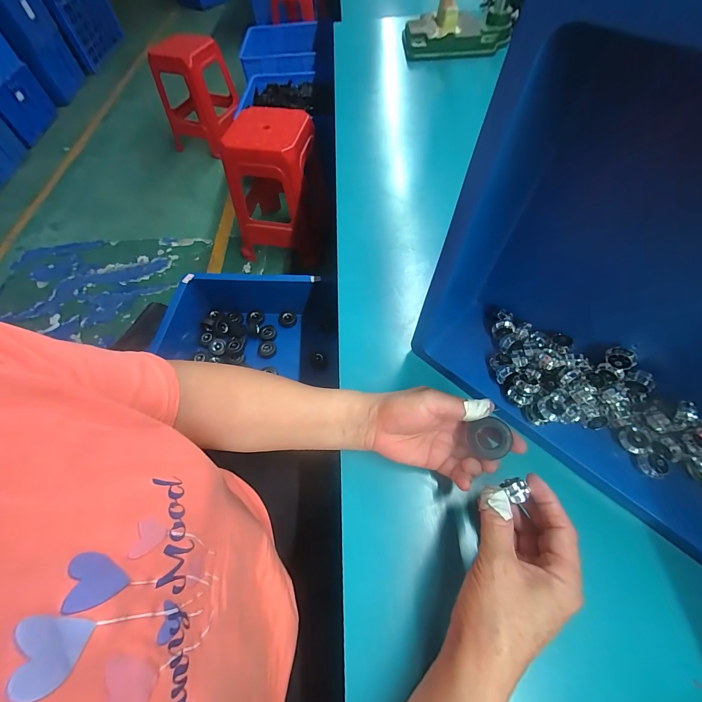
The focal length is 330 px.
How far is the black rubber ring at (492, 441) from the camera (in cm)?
29.6
